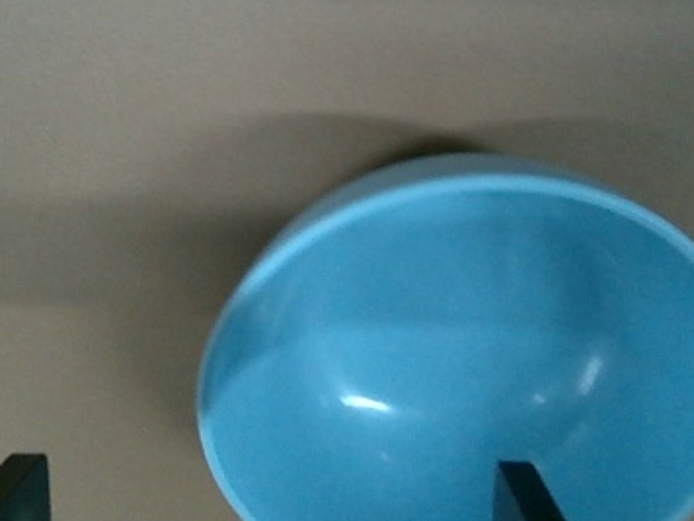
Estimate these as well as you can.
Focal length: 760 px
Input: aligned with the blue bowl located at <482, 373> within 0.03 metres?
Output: no
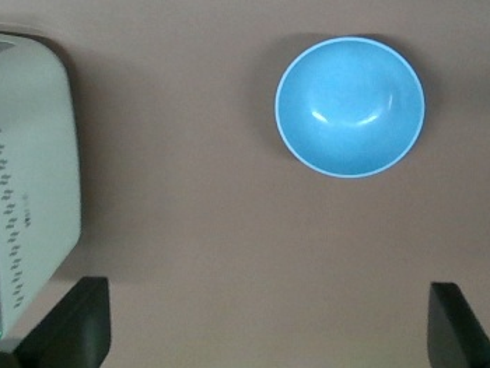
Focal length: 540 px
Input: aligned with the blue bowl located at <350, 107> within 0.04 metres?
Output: no
